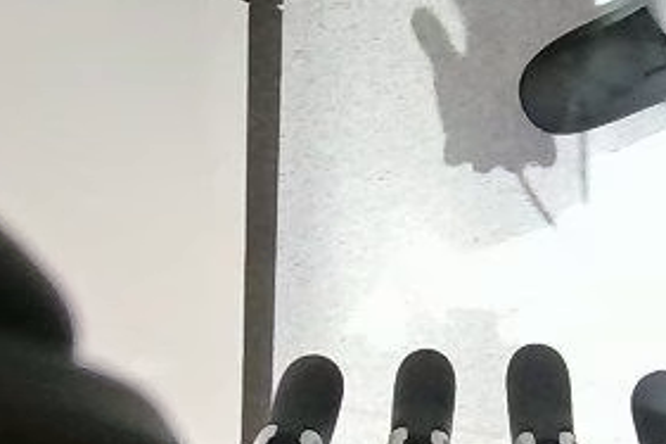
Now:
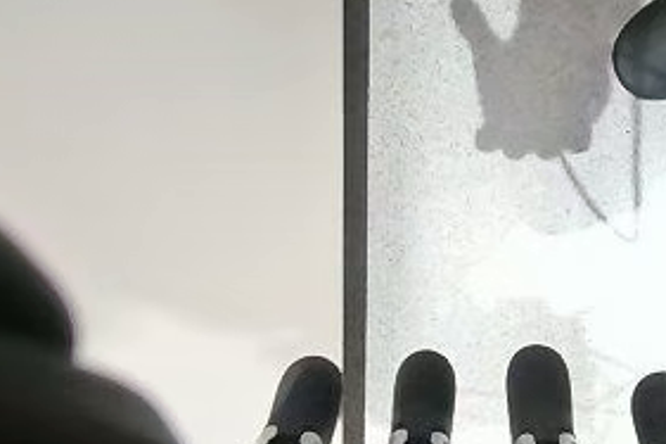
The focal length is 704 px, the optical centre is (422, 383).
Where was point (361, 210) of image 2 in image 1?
[270, 228]
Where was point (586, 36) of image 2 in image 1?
[495, 70]
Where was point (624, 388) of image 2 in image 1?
hidden
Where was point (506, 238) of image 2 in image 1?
[414, 263]
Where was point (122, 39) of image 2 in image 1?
out of view
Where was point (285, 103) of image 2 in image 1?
[183, 120]
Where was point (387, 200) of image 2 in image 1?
[297, 220]
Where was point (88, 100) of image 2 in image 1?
out of view
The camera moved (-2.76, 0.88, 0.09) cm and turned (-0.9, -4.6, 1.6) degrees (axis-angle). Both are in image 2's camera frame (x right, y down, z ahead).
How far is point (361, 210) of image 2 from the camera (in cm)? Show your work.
In image 1: (270, 228)
Lens distortion: small
Without the rotation = (270, 228) rotated by (0.9, 4.6, -1.6) degrees = (323, 222)
Parallax in x = 323 - 361 = -38 px
Pixels from centre = 323 - 422 = -99 px
Depth = (focal length * move right - pixels from centre * move ahead) / parallax = (704 * (-2.76) - (-99) * 0.09) / (-38) = (-1943.04 - (-8.91)) / (-38) = -1934.13 / (-38) = 50.9 cm
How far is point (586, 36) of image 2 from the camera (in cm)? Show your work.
In image 1: (495, 70)
Lens distortion: small
Without the rotation = (495, 70) rotated by (0.9, 4.6, -1.6) degrees = (544, 50)
Parallax in x = 544 - 586 = -42 px
Pixels from centre = 544 - 422 = 122 px
Depth = (focal length * move right - pixels from centre * move ahead) / parallax = (704 * (-2.76) - 122 * 0.09) / (-42) = (-1943.04 - 10.98) / (-42) = -1954.02 / (-42) = 46.5 cm
